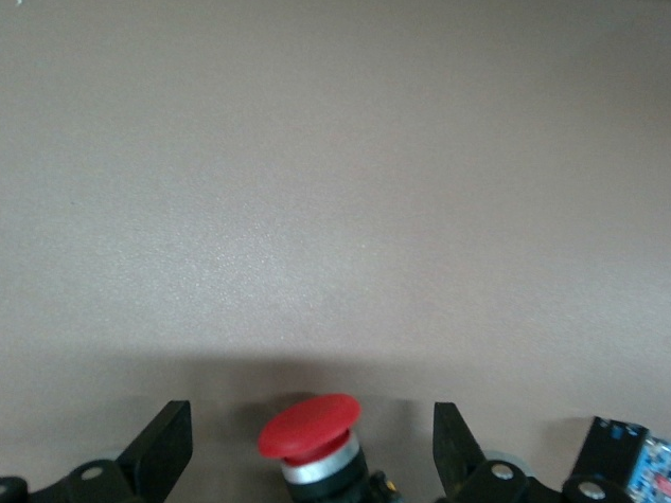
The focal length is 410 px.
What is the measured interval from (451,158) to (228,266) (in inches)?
4.54

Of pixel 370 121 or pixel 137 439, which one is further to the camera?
pixel 370 121

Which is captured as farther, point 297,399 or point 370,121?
point 370,121

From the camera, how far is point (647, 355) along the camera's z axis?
0.654ft

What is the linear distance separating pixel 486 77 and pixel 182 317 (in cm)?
18.5

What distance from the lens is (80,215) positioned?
163 mm

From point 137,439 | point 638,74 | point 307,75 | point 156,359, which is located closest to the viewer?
point 137,439

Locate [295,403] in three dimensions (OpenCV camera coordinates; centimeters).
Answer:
(-1.6, 6.2, 16.5)

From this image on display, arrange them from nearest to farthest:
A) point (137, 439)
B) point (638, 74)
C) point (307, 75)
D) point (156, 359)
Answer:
1. point (137, 439)
2. point (156, 359)
3. point (307, 75)
4. point (638, 74)

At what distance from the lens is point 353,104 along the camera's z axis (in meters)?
0.193

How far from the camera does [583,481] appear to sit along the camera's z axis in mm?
97

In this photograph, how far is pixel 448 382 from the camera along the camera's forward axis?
17.9 cm

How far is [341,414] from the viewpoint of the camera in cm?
14.8

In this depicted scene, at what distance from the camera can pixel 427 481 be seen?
0.558ft

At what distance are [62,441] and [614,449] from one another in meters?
0.222

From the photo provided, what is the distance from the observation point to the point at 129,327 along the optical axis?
159mm

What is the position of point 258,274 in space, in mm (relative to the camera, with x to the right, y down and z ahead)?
(-32, 10, 172)

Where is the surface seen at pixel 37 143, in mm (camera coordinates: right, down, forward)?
(-119, -43, 165)

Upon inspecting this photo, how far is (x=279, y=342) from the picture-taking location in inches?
6.64

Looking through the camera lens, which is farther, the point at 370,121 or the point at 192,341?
the point at 370,121

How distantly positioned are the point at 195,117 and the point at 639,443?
233 mm

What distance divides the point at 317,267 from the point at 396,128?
0.077 meters

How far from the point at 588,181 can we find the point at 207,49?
0.649ft
